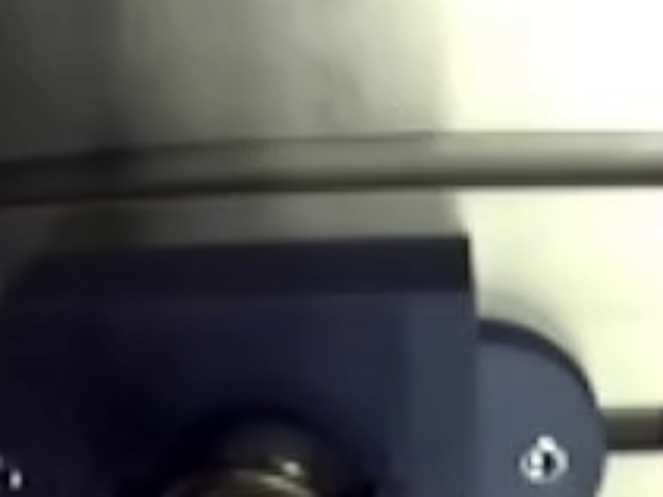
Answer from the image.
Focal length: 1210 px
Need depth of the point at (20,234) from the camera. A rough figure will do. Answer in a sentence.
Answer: The estimated depth of the point at (20,234) from the camera is 20 cm.
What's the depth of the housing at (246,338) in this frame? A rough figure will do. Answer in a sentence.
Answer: The camera sees the housing at (246,338) at a depth of 18 cm.
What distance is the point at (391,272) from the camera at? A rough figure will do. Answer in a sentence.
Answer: The point at (391,272) lies at roughly 18 cm from the camera.
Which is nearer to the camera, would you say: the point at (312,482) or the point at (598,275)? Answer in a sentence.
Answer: Looking at the point at (312,482) and the point at (598,275), what sits nearer the lens is the point at (312,482).
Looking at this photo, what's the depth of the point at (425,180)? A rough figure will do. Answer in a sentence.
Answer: The camera is separated from the point at (425,180) by 20 cm.
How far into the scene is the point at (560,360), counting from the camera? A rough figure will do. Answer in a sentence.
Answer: The distance between the lens and the point at (560,360) is 20 cm.
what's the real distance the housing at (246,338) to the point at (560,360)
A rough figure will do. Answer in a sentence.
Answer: The distance separating the housing at (246,338) and the point at (560,360) is roughly 5 cm.
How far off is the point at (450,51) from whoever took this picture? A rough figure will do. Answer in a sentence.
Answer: The estimated depth of the point at (450,51) from the camera is 19 cm.
